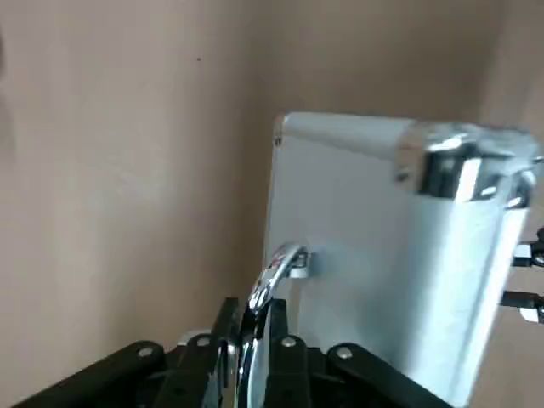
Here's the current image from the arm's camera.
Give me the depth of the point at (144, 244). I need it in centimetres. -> Roughly 41.4 centimetres
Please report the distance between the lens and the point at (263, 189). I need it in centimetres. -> Roughly 38.8 centimetres
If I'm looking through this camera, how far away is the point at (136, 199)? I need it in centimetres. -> Roughly 39.9 centimetres
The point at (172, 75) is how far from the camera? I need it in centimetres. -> Roughly 35.9 centimetres
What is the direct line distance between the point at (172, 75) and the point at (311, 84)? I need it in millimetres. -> Roughly 151 millimetres
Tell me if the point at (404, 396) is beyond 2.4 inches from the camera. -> Yes
